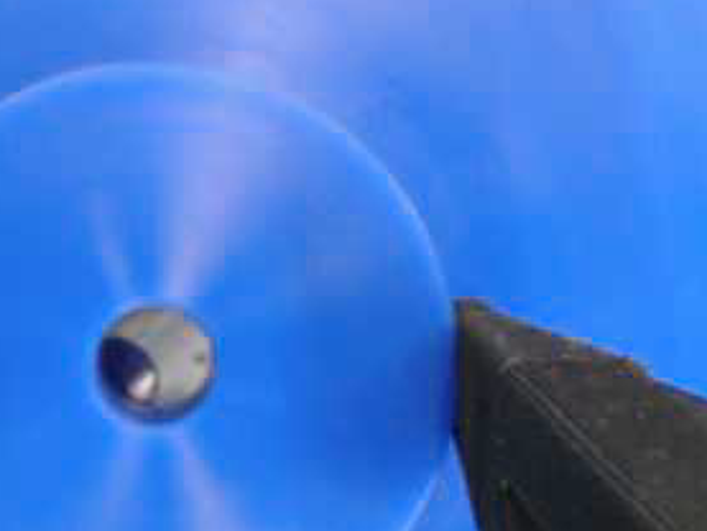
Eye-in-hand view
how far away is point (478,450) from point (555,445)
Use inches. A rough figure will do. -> 1in
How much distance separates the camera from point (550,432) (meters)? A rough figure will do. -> 0.13m
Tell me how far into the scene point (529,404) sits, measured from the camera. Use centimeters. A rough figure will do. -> 14cm
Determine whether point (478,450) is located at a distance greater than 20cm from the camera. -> No
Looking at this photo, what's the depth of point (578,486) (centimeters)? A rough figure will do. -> 12cm
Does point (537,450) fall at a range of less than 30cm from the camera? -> Yes
